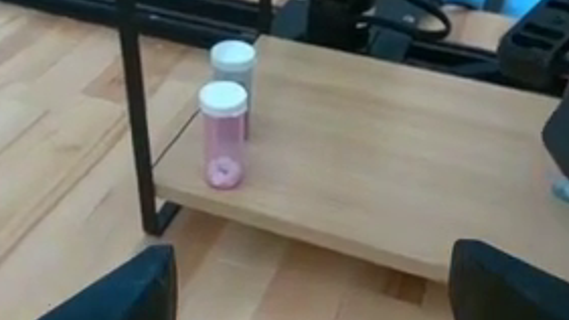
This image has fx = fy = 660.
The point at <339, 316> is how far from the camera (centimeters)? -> about 37.8 centimeters
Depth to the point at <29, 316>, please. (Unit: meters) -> about 0.364 meters
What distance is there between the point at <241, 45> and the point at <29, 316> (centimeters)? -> about 20.0 centimeters
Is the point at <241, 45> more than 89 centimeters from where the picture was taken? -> no
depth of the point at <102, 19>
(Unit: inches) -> about 24.4 inches
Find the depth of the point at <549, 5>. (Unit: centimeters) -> about 34.3 centimeters
